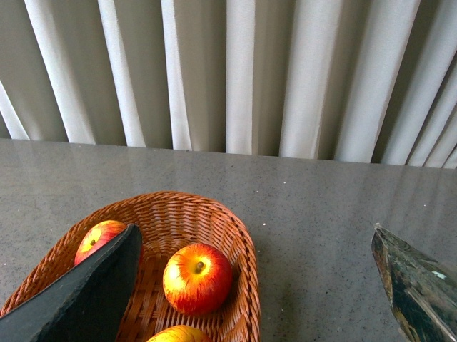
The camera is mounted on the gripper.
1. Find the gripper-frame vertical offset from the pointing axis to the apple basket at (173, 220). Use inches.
Shift 7.8 inches down.
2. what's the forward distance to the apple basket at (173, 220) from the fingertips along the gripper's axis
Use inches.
9.8 inches ahead.
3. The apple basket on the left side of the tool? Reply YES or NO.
YES
